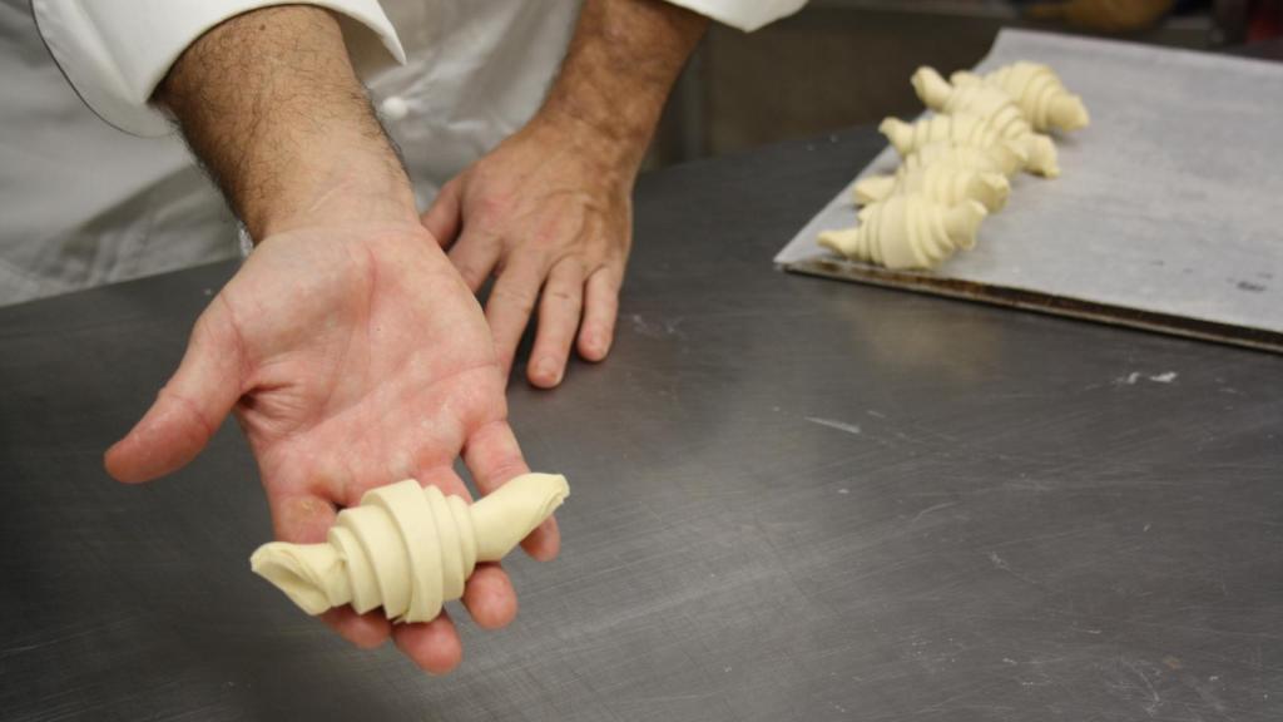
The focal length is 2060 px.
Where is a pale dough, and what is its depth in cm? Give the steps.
Location: (407, 547)
Endpoints: (276, 584), (569, 493)
Apparent size = √((569 - 276)² + (584 - 493)²) = 307 px
Physical size ≈ 11.8 cm
Distance from the camera = focal length × physical size / apparent size = 2060 × 11.8 / 307 = 79.2 cm
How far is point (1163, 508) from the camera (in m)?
0.933
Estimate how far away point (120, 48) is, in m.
0.998
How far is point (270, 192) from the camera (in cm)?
92.5
